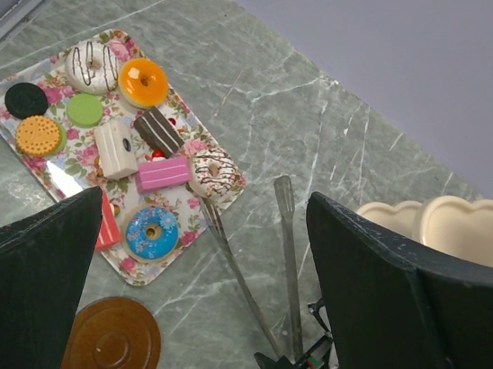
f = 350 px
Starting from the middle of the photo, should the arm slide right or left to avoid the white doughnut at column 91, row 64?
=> right
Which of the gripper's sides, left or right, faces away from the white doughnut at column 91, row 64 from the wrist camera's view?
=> right
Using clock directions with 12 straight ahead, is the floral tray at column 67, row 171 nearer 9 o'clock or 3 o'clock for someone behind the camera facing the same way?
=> 9 o'clock
